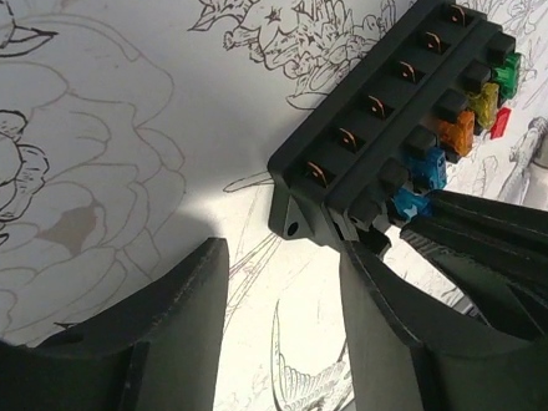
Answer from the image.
The range from the camera to the spot at (x=208, y=161) is 13 cm.
From where the picture was taken, the spot at (x=239, y=305) is about 18 cm away.
From the viewpoint of this photo, the spot at (x=172, y=29) is 11 cm away.
Taking depth into account, the spot at (x=208, y=161) and the spot at (x=142, y=239) are 3 cm apart.
Looking through the camera, the spot at (x=272, y=211) is about 17 cm away.
Looking through the camera, the spot at (x=197, y=203) is about 14 cm away.
Of the spot at (x=1, y=294) and the spot at (x=142, y=239), the one in front from the camera's view is the spot at (x=1, y=294).
The Euclidean distance from the spot at (x=272, y=211) to the spot at (x=239, y=305) measures 4 cm.
